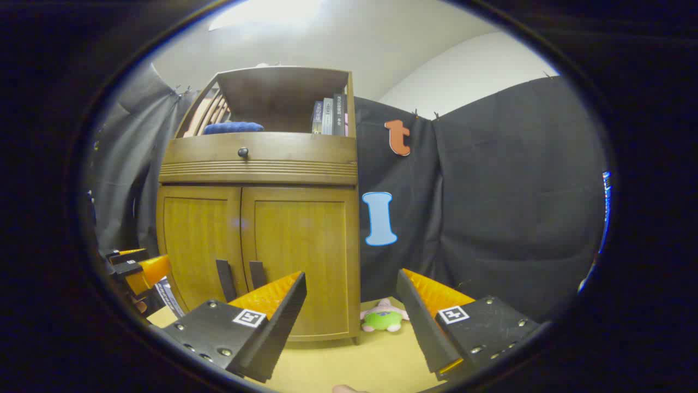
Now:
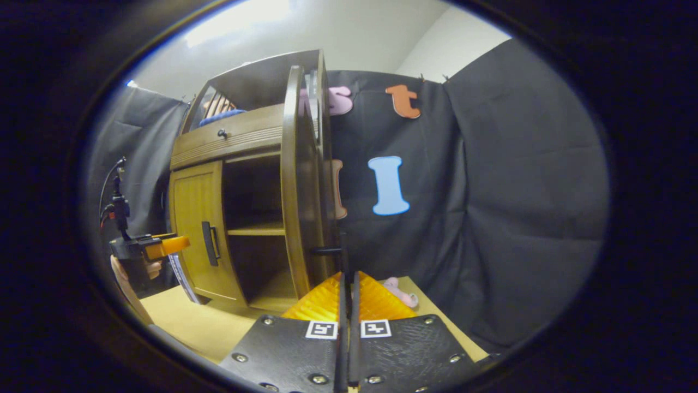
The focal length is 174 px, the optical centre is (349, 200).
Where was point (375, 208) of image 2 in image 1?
[367, 239]
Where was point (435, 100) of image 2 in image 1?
[424, 138]
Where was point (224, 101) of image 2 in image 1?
[223, 103]
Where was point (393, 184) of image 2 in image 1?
[384, 218]
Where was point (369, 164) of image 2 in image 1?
[364, 197]
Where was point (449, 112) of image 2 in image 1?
[434, 151]
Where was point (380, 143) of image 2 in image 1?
[373, 178]
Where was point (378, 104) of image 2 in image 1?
[376, 138]
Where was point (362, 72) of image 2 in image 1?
[363, 100]
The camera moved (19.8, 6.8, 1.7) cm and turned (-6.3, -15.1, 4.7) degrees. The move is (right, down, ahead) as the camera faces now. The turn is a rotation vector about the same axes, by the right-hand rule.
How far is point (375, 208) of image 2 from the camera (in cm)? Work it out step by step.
Match in image 1: (367, 239)
Lens distortion: small
With the camera's turn undone = (367, 239) rotated by (6.3, 15.1, -4.7) degrees = (418, 218)
Shift in x = 418 - 375 = 43 px
Pixels from centre = 418 - 349 = 69 px
Depth = (focal length * move right - pixels from centre * move ahead) / shift = (174 * 19.8 - 69 * 1.7) / 43 = (3445.2 - 117.3) / 43 = 3327.9 / 43 = 77.4 cm
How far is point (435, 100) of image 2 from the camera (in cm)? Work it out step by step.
Match in image 1: (424, 138)
Lens distortion: too large to triangulate
Depth by eye ≈ 88.4 cm
